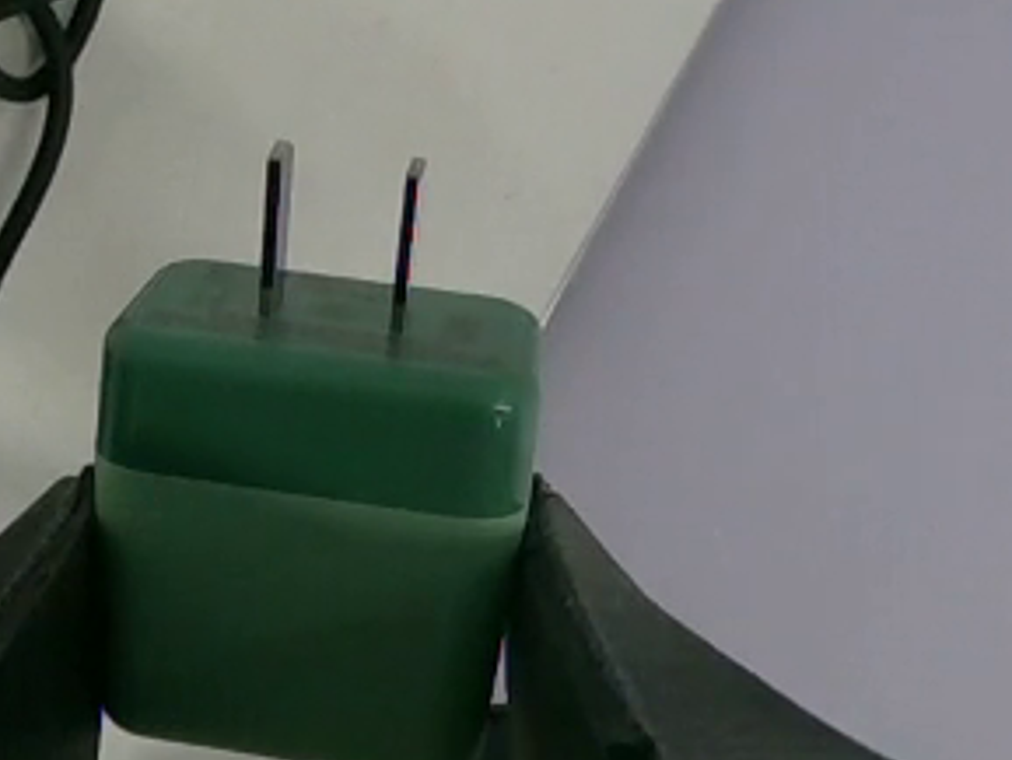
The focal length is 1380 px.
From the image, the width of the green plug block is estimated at 0.039 m.
